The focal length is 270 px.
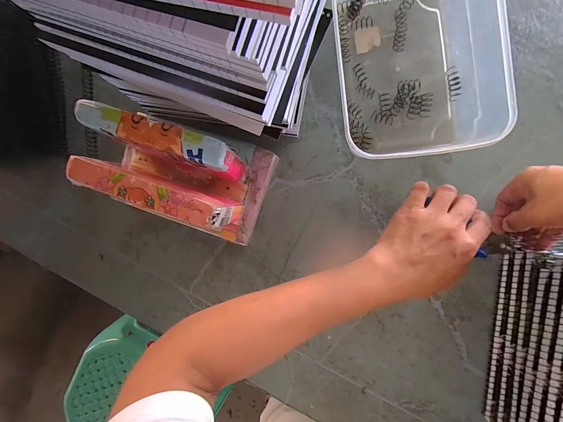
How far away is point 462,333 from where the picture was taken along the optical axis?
317 mm

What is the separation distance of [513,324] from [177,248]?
40.5 centimetres

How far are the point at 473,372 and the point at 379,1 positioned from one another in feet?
1.497

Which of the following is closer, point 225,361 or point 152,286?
point 225,361

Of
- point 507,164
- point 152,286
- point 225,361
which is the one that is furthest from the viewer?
point 152,286

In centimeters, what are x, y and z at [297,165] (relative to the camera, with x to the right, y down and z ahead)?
(2.1, -5.8, 34.5)

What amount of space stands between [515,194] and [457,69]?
15.6 cm

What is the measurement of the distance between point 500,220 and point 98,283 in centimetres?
52.3

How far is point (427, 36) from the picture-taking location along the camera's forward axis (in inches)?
12.90

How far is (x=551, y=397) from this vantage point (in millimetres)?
246

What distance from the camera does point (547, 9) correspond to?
1.040ft

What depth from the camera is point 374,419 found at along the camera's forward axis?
0.323 metres

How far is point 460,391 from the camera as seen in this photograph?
31.7 cm

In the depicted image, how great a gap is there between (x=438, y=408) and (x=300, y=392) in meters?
0.164

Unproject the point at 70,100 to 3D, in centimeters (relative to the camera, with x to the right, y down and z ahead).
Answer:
(-30.7, -16.1, 39.2)

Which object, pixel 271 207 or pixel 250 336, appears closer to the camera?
pixel 250 336

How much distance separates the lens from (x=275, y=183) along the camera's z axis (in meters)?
0.347

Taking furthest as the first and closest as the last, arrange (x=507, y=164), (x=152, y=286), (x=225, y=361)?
(x=152, y=286) → (x=507, y=164) → (x=225, y=361)

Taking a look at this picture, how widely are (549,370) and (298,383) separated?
0.254 m

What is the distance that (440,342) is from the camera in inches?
12.53

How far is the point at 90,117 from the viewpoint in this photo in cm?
25.3

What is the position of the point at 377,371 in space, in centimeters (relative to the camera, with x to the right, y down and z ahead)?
(11.7, 19.5, 32.7)

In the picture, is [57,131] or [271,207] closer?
[271,207]
